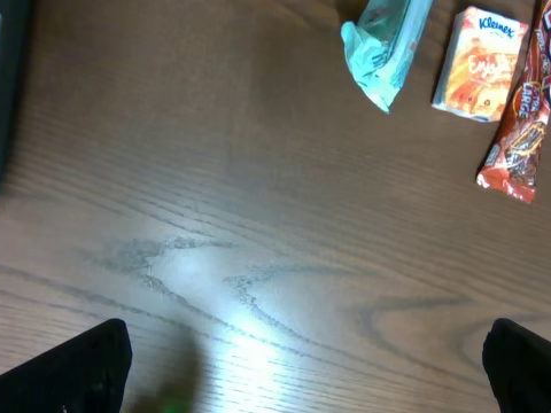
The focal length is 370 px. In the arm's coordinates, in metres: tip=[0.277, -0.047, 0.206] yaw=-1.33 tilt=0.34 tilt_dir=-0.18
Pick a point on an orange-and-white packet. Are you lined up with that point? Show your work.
Orange-and-white packet: pixel (475, 84)
Going straight down, the gripper lands at: (267, 210)
Error right in the picture: about 0.156 m
Error up in the picture: about 0.102 m
Picture right, in the arm's axes = (cos(yaw), sin(yaw)) = (cos(-1.33), sin(-1.33)) = (0.238, -0.971)
Picture up, in the arm's axes = (-sin(yaw), cos(yaw)) = (0.971, 0.238)
Move = error right * picture right + error up * picture up = 0.156 * (0.238, -0.971) + 0.102 * (0.971, 0.238) = (0.136, -0.127) m
Goal = tip + move = (0.277, -0.047) + (0.136, -0.127) = (0.413, -0.174) m
Length of the move = sqrt(0.136^2 + (-0.127)^2) = 0.186 m
Lined up (within 0.02 m)? 0.186 >= 0.02, so no
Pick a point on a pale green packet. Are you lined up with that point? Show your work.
Pale green packet: pixel (380, 40)
Going straight down, the gripper lands at: (267, 210)
Error right in the picture: about 0.078 m
Error up in the picture: about 0.127 m
Picture right, in the arm's axes = (cos(yaw), sin(yaw)) = (cos(-1.33), sin(-1.33)) = (0.238, -0.971)
Picture up, in the arm's axes = (-sin(yaw), cos(yaw)) = (0.971, 0.238)
Move = error right * picture right + error up * picture up = 0.078 * (0.238, -0.971) + 0.127 * (0.971, 0.238) = (0.142, -0.046) m
Goal = tip + move = (0.277, -0.047) + (0.142, -0.046) = (0.419, -0.093) m
Length of the move = sqrt(0.142^2 + (-0.046)^2) = 0.149 m
Lined up (within 0.02 m)? 0.149 >= 0.02, so no
